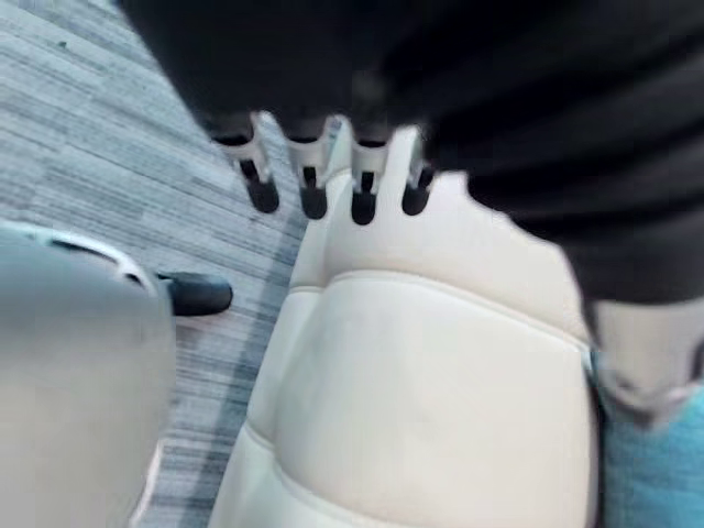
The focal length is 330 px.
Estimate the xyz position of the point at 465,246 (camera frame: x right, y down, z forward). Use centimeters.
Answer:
(9.6, -2.6, 30.3)

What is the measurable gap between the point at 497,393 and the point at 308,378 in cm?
16.5

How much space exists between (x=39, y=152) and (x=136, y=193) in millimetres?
136

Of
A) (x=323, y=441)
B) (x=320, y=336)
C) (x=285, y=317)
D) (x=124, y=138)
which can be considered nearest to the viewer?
(x=323, y=441)

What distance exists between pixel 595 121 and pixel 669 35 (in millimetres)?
18

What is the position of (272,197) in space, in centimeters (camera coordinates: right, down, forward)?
(-4.8, -4.2, 17.9)

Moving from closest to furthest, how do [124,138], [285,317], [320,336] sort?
[320,336]
[285,317]
[124,138]

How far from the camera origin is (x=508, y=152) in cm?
8.7

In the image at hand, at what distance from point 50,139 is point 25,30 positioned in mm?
189

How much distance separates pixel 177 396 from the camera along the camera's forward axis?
513mm

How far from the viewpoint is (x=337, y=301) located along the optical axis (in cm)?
30.6

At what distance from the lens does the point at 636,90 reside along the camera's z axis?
68 millimetres

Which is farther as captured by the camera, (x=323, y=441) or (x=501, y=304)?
(x=501, y=304)

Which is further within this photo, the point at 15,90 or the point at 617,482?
the point at 15,90

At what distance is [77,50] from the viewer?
0.530 metres

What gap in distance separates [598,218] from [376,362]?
201 mm

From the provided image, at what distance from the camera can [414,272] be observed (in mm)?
289

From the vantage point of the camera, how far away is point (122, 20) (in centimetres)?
56.6

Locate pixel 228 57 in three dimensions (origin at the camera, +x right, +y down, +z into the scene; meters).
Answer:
(-0.024, -0.039, 0.060)

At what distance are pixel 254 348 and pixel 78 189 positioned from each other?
36.0 centimetres

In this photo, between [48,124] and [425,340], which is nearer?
[425,340]

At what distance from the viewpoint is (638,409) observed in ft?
0.543

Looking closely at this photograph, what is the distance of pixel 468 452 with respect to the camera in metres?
0.263
